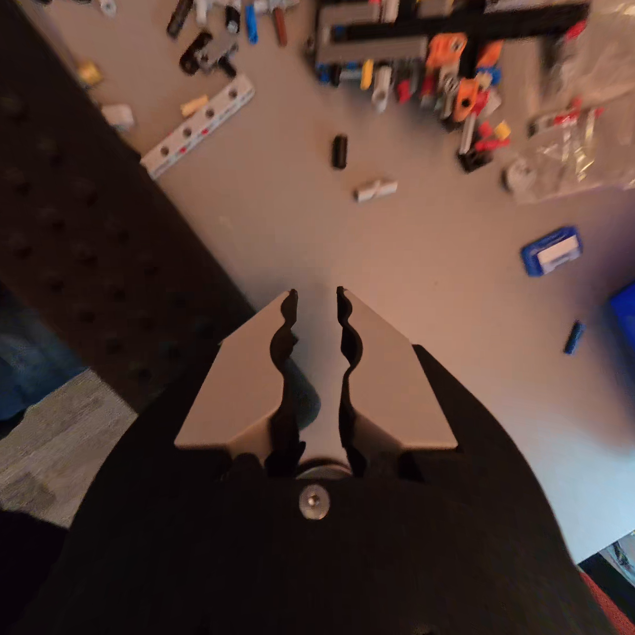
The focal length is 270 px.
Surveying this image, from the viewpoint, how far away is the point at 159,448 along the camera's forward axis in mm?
62

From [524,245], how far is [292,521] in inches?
8.38

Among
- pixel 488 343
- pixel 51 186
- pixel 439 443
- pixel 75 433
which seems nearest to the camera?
pixel 439 443

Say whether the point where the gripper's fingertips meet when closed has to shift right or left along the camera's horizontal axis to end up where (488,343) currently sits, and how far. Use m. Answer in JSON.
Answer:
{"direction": "right", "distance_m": 0.122}

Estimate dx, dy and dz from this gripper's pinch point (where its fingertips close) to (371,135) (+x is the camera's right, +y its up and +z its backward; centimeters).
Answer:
(3.2, 9.4, -0.8)

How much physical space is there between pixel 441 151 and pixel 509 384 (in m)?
0.169

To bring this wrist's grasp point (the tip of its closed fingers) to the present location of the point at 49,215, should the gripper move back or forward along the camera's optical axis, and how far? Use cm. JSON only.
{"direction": "back", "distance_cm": 1.8}

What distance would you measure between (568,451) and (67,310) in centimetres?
36.1

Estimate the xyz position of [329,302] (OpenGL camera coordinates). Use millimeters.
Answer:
(8, 10, -177)

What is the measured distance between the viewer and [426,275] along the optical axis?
17.9 cm

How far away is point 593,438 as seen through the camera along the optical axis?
0.212m

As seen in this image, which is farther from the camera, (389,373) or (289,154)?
(289,154)

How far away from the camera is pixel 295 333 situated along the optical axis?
17.9 centimetres

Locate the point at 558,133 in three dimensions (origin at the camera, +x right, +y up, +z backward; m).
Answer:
(0.142, 0.108, -0.157)

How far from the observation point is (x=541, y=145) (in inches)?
6.30

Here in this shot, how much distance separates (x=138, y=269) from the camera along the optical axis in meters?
0.143

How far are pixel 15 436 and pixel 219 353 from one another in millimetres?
1333

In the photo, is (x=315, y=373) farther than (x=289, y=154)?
Yes

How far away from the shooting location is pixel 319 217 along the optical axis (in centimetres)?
16.7

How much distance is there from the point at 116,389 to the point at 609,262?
0.334 metres

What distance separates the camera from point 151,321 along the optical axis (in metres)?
0.149

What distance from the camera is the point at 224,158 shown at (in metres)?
0.156

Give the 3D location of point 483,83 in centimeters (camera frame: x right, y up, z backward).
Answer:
(8.5, 12.0, -13.7)

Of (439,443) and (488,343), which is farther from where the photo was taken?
(488,343)

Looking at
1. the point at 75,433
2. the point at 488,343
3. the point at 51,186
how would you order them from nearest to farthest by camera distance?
the point at 51,186 → the point at 488,343 → the point at 75,433

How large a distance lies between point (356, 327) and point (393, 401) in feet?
0.115

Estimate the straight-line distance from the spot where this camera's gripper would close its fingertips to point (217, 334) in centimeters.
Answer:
6.3
